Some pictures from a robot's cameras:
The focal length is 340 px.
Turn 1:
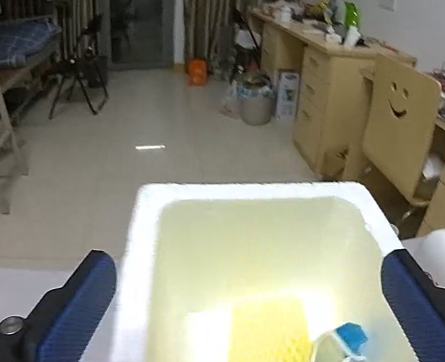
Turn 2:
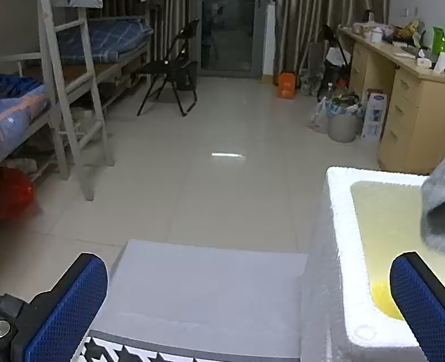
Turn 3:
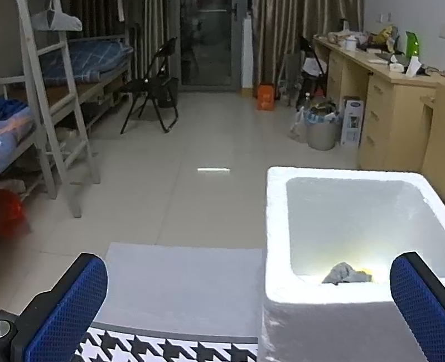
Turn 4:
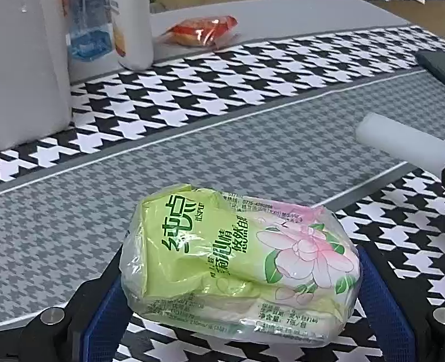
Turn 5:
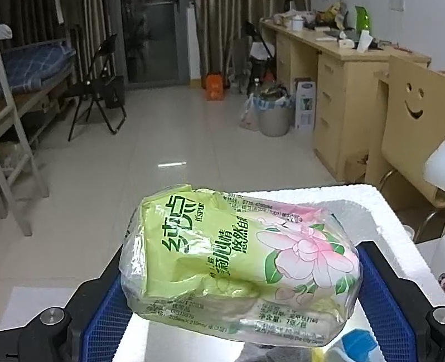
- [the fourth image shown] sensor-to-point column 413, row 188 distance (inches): 8.6
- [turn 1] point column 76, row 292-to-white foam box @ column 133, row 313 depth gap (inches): 2.8
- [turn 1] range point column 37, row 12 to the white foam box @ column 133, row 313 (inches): 147.8
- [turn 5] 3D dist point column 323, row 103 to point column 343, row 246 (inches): 77.0
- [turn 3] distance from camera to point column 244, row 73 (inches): 146.8
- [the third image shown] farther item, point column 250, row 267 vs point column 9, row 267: point column 9, row 267
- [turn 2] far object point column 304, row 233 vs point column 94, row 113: point column 94, row 113
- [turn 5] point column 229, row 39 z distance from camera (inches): 131.1
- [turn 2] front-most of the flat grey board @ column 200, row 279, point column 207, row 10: flat grey board @ column 200, row 279
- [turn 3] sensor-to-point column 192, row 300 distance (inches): 15.8
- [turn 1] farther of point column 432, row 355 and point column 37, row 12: point column 37, row 12
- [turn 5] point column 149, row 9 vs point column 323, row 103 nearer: point column 323, row 103
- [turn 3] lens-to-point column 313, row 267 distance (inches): 15.4
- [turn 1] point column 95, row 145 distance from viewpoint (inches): 85.2
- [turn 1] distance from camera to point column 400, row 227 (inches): 46.2
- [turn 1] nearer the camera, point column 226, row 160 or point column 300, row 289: point column 300, row 289
